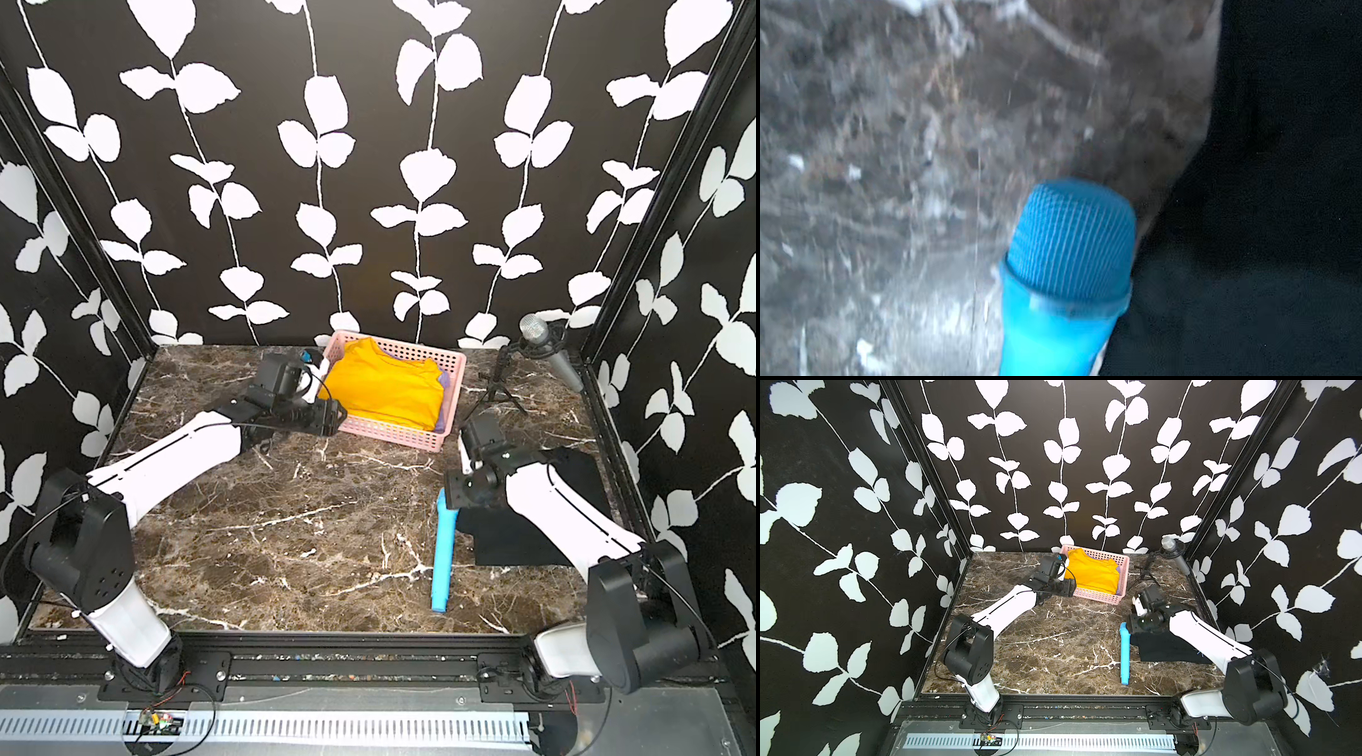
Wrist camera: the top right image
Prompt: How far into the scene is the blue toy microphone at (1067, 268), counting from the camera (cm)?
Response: 12.3 cm

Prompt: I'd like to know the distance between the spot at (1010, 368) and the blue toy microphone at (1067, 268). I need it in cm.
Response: 3.8 cm

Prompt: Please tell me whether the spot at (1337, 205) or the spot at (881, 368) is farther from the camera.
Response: The spot at (881, 368)

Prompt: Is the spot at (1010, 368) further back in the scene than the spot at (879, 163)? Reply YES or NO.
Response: NO

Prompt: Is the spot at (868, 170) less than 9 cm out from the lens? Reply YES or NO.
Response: NO

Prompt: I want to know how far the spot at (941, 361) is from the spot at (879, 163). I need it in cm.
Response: 9.1 cm

